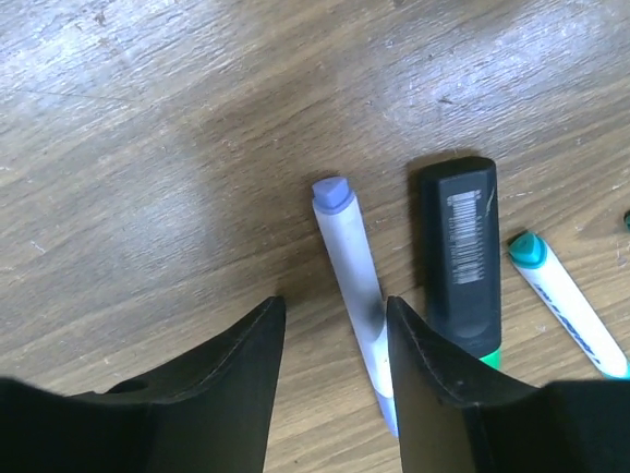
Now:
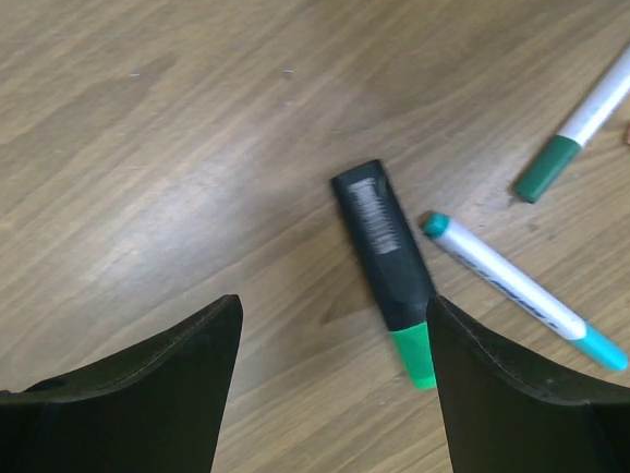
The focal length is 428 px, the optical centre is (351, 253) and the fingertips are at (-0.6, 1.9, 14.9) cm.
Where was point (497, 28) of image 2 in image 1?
out of view
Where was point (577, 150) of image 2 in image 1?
out of view
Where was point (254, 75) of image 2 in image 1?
out of view
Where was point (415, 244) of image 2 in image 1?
[499, 273]
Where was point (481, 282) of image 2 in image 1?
[542, 308]
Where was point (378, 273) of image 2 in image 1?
[446, 304]
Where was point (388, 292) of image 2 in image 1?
[449, 323]
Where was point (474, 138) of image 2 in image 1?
[611, 148]
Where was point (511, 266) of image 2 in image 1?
[580, 296]
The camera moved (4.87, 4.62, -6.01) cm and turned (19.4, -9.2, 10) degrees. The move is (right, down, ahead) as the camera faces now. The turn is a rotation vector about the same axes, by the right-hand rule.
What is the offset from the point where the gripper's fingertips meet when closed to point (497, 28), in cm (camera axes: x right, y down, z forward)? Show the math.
In image 1: out of view, so can't triangulate
Estimated depth: about 18.1 cm
Right of the camera = (x - centre x) * depth / focal length = (497 - 351) * 18.1 / 428 = 6.2 cm
Down from the camera = (y - centre y) * depth / focal length = (28 - 253) * 18.1 / 428 = -9.5 cm
From the fingertips = (right, down, depth) - fingertips = (6.2, -9.5, 18.1) - (-0.6, 1.9, 14.9) = (6.8, -11.4, 3.2) cm
Is that point where the fingertips would close? no
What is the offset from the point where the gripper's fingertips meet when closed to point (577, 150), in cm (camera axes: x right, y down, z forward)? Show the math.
In image 1: out of view, so can't triangulate
Estimated depth: about 18.4 cm
Right of the camera = (x - centre x) * depth / focal length = (577 - 351) * 18.4 / 428 = 9.7 cm
Down from the camera = (y - centre y) * depth / focal length = (150 - 253) * 18.4 / 428 = -4.4 cm
From the fingertips = (right, down, depth) - fingertips = (9.7, -4.4, 18.4) - (-0.6, 1.9, 14.9) = (10.3, -6.3, 3.5) cm
Is that point where the fingertips would close? no
